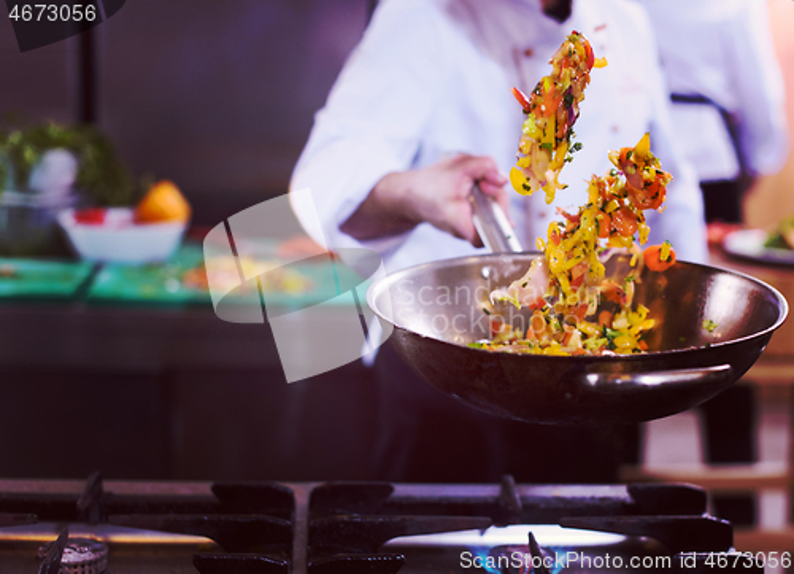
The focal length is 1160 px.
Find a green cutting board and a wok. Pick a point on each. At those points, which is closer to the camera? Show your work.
Green cutting board: at (186, 294), depth ≈ 167.8 cm
Wok: at (580, 380), depth ≈ 91.1 cm
Comparison: 91.1 < 167.8
Closer to the camera: wok
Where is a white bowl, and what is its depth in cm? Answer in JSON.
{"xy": [123, 237], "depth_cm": 173.9}
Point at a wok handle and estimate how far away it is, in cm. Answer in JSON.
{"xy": [658, 379], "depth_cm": 89.2}
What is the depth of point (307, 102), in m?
1.819
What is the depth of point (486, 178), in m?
1.217
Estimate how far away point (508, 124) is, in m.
1.509
